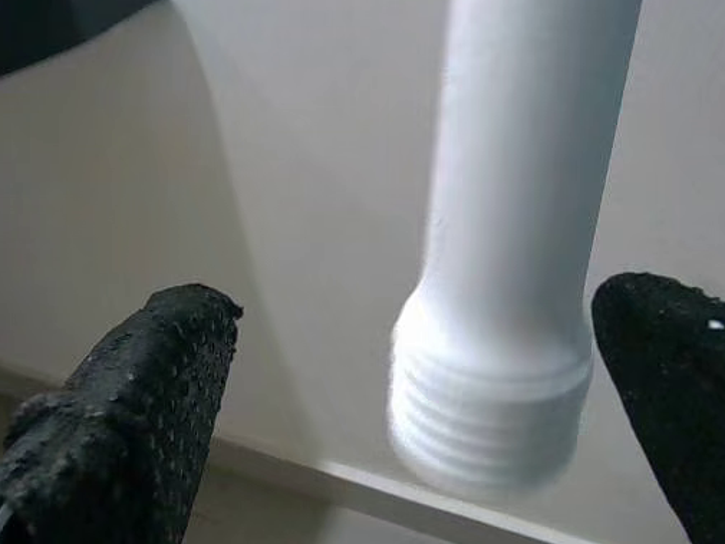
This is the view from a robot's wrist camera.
Is the gap between the camera and the surface at (335, 537) smaller than 500 millimeters?
(A) No (B) Yes
Answer: (A) No
Tell me if the surface at (200, 438) is farther away than the surface at (411, 518).
(A) Yes (B) No
Answer: (B) No
From the camera's viewpoint, is the surface at (188, 395) closer in than the surface at (287, 513)?
(A) Yes (B) No
Answer: (A) Yes
How far away does the surface at (323, 520) sit from the point where this was shot?
(A) 835 millimeters (B) 478 millimeters (C) 1460 millimeters
Answer: (A) 835 millimeters
Depth to the surface at (358, 480), please.
(A) 1422 millimeters (B) 815 millimeters
Answer: (B) 815 millimeters
